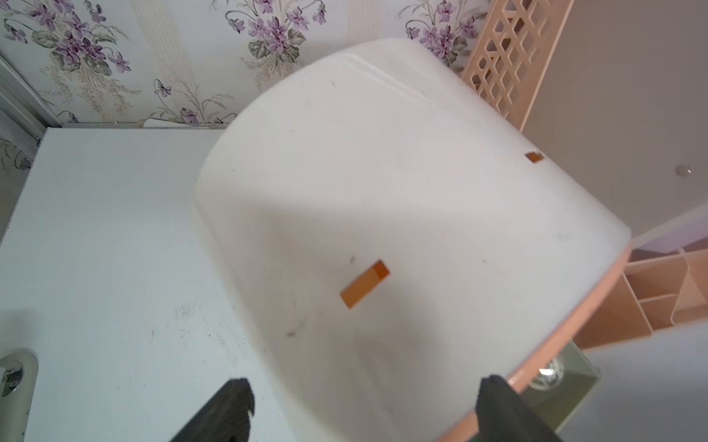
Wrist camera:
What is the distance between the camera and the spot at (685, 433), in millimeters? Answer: 339 mm.
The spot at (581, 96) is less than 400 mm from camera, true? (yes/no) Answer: Yes.
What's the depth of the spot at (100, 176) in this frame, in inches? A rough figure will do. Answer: 16 in.
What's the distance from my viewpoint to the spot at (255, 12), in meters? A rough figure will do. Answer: 0.36 m.
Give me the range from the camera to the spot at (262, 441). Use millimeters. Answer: 312 mm.
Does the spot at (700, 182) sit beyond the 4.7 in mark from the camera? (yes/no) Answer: Yes.
